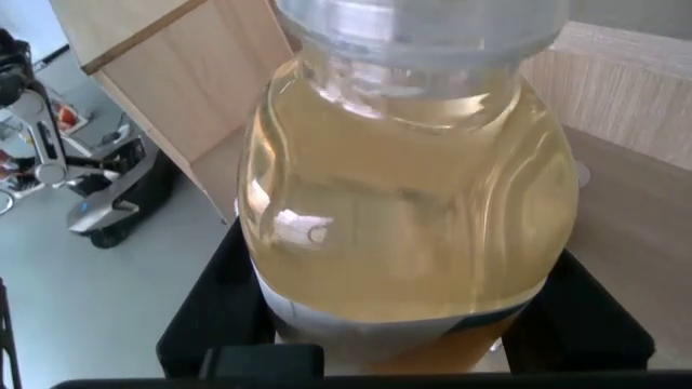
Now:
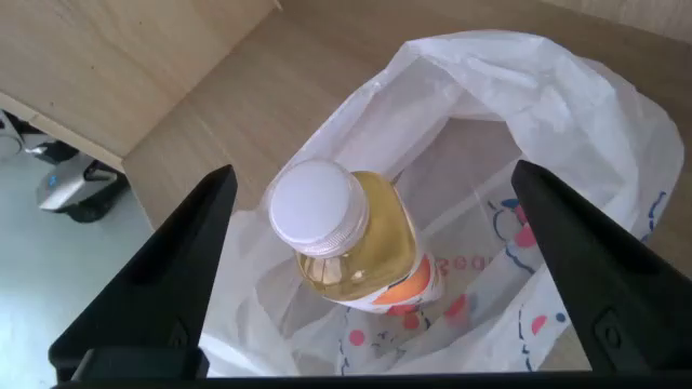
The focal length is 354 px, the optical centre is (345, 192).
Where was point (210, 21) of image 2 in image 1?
[260, 86]
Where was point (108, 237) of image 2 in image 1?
[121, 261]
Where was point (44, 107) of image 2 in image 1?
[157, 128]
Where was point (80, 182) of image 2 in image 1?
[108, 209]
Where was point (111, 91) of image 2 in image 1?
[196, 122]
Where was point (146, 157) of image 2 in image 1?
[206, 167]
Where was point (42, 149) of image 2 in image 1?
[78, 181]
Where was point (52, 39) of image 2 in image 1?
[174, 90]
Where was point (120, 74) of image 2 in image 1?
[203, 113]
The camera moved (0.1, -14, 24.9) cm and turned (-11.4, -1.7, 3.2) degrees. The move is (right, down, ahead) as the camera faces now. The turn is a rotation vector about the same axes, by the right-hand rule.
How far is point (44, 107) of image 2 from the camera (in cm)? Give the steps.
Same point in image 1: (157, 128)
Lens distortion: small
With the camera's turn undone = (157, 128) rotated by (11.4, 1.7, -3.2) degrees = (155, 64)
Parallax in x = 155 - 44 = 111 px
Pixels from centre = 155 - 345 = -190 px
Depth = (focal length · move right - pixels from centre · move ahead) / parallax = (354 · 0.1 - (-190) · 24.9) / 111 = (35.4 - (-4731)) / 111 = 4766.4 / 111 = 42.9 cm
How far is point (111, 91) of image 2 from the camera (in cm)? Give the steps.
Same point in image 1: (196, 122)
Lens distortion: small
With the camera's turn undone = (196, 122) rotated by (11.4, 1.7, -3.2) degrees = (194, 55)
Parallax in x = 194 - 111 = 83 px
Pixels from centre = 194 - 345 = -151 px
Depth = (focal length · move right - pixels from centre · move ahead) / parallax = (354 · 0.1 - (-151) · 24.9) / 83 = (35.4 - (-3759.9)) / 83 = 3795.3 / 83 = 45.7 cm
